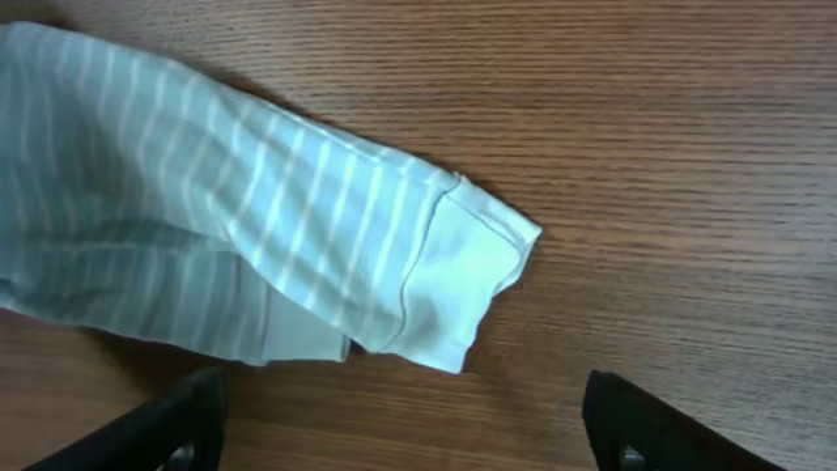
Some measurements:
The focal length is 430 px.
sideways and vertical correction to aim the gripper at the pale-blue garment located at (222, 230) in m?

left: 0.075 meters, then up: 0.004 meters

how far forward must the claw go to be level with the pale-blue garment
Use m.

0.078 meters

